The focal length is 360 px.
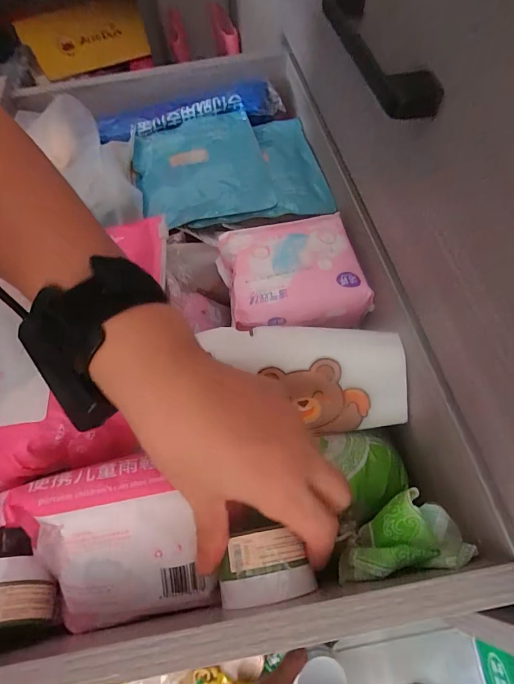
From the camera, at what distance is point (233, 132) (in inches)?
15.51

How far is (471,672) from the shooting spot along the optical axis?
1.353ft

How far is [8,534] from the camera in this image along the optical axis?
9.75 inches

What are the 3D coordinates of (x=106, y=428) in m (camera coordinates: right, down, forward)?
(-0.102, 0.059, 0.246)

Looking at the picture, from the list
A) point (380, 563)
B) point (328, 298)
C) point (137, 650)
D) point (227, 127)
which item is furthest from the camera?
point (227, 127)

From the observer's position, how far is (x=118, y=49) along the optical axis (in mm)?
748

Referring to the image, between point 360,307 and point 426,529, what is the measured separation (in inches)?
6.29

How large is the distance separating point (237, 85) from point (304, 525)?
457 millimetres

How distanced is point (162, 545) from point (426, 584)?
5.60 inches

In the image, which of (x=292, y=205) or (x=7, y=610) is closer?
(x=7, y=610)

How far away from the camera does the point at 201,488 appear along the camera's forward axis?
0.184 metres

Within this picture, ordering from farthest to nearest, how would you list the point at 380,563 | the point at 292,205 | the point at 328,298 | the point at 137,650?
the point at 292,205, the point at 328,298, the point at 380,563, the point at 137,650

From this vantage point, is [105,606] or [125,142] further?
[125,142]

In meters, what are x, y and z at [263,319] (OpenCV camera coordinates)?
(0.005, -0.017, 0.275)

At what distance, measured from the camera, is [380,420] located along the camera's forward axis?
0.266 metres

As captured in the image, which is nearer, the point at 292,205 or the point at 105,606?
the point at 105,606

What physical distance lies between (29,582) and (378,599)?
8.09 inches

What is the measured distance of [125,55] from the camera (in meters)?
0.761

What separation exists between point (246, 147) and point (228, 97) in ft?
0.286

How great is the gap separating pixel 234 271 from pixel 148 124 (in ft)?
0.853

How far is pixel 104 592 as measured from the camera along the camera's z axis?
0.209 metres

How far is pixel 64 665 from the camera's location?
16.2 centimetres

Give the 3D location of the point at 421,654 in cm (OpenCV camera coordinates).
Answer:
(19.6, 37.3, 42.3)
